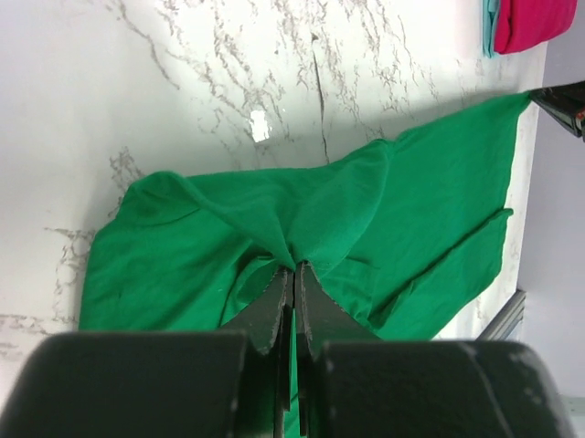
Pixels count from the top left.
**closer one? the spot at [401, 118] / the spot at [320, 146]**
The spot at [320, 146].

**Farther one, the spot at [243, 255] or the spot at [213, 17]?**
The spot at [243, 255].

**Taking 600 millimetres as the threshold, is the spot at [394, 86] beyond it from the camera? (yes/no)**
No.

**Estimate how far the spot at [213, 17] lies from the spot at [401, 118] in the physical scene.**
211 millimetres.

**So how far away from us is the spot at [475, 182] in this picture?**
479 millimetres.

